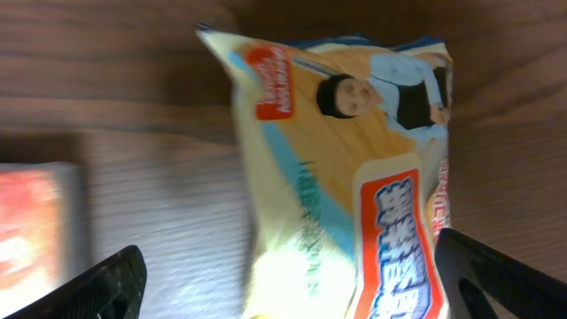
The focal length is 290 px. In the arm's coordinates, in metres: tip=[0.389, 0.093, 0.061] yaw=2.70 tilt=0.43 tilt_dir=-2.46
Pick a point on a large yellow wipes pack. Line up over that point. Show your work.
Large yellow wipes pack: at (341, 98)
Where the gripper would land: (271, 244)
Offset right in the picture ~ 0.025 m
Offset up in the picture ~ 0.057 m
Picture right, in the arm's axes = (cos(yaw), sin(yaw)) = (cos(2.70), sin(2.70)) = (-0.904, 0.427)
Picture up, in the arm's axes = (-sin(yaw), cos(yaw)) = (-0.427, -0.904)
Move = offset right * picture right + offset up * picture up = 0.025 * (-0.904, 0.427) + 0.057 * (-0.427, -0.904) = (-0.047, -0.041) m
Target = tip + move = (0.389, 0.093) + (-0.047, -0.041) = (0.342, 0.052) m
Distance to move = sqrt((-0.047)**2 + (-0.041)**2) = 0.062 m
Lined up before moving (within 0.02 m)? 0.062 >= 0.02, so no
